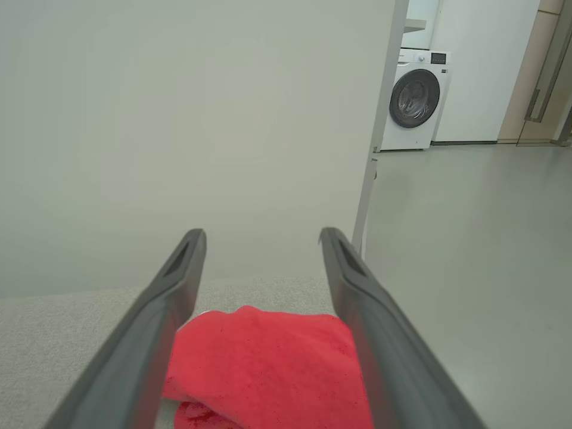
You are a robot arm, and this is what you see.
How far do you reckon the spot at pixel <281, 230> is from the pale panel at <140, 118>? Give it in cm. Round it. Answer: 38
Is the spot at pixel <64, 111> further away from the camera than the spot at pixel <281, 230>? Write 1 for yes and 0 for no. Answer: 0
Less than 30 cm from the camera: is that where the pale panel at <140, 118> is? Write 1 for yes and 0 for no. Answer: 0
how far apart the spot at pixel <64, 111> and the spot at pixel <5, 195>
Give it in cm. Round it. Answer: 22
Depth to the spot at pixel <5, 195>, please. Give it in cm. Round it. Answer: 52
